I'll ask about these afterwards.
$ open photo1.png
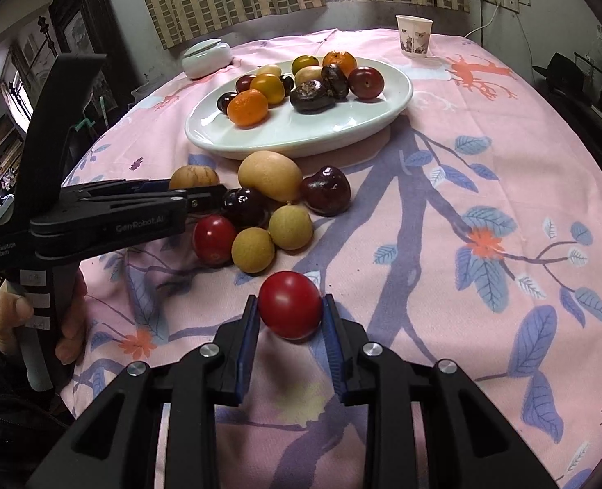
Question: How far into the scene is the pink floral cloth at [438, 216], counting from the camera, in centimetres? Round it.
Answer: around 15cm

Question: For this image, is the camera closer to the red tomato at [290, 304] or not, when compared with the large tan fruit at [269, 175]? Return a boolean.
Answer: true

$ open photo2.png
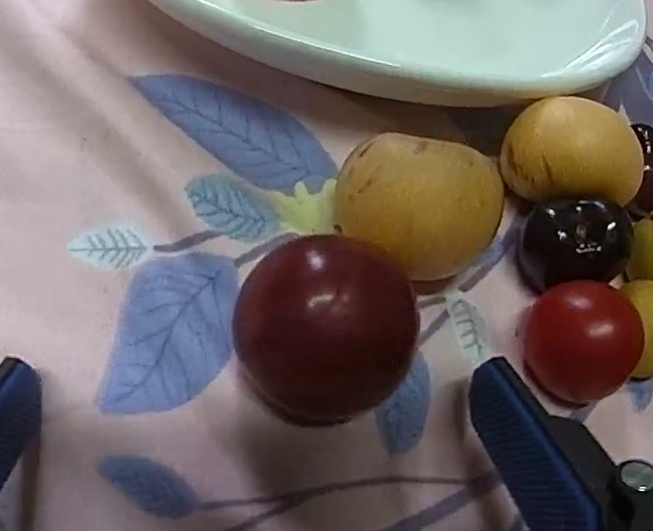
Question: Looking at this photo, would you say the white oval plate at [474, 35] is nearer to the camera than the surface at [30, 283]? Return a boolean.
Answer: false

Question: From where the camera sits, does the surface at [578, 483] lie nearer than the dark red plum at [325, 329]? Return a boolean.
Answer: true

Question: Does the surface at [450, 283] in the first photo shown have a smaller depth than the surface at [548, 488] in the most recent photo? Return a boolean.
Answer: false

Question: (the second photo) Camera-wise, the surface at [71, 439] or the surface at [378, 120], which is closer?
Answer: the surface at [71, 439]

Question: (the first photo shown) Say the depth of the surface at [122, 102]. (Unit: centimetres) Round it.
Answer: around 118cm

